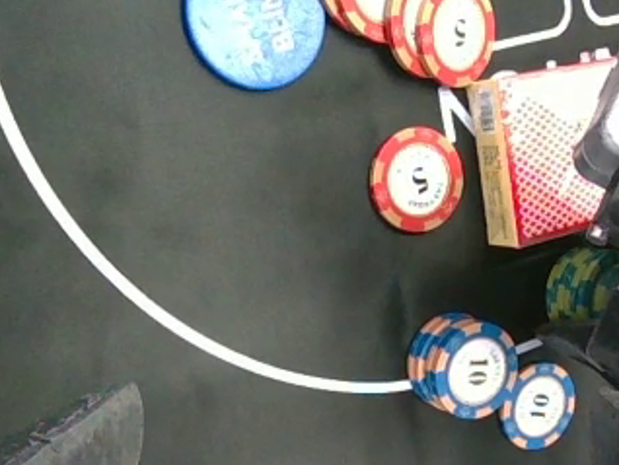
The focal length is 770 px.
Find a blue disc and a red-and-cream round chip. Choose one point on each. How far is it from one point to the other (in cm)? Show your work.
Blue disc: at (255, 20), depth ≈ 25.5 cm
Red-and-cream round chip: at (415, 172), depth ≈ 29.3 cm
Offset across the image ≈ 7.1 cm
Depth offset = 29.3 - 25.5 = 3.8 cm
Distance = sqrt(offset across the image^2 + depth offset^2) = sqrt(7.1^2 + 3.8^2) = 8.1 cm
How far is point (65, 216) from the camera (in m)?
0.243
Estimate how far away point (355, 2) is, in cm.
26.5
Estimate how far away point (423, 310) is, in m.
0.308
